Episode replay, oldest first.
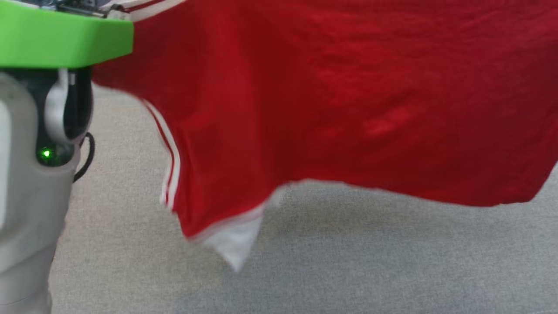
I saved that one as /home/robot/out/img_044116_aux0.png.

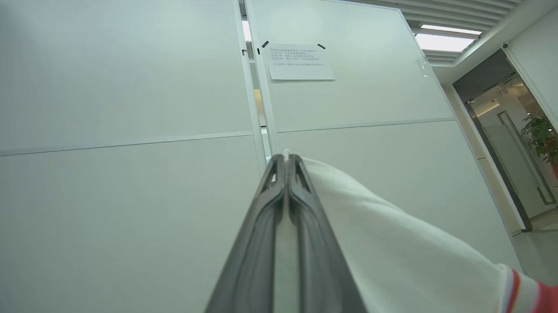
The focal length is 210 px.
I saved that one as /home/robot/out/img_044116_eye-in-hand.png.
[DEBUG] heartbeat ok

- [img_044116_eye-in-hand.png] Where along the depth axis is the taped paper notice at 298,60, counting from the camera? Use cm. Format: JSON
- {"result_cm": 79.0}
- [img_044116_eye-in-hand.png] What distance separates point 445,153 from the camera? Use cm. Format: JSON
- {"result_cm": 77.8}
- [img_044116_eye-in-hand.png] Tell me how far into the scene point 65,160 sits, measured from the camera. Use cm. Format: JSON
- {"result_cm": 52.0}
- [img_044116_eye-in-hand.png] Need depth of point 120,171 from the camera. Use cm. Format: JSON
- {"result_cm": 53.9}
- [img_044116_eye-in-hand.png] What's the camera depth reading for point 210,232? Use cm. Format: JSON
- {"result_cm": 52.7}
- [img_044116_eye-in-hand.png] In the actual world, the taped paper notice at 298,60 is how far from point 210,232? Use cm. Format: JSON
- {"result_cm": 64.7}
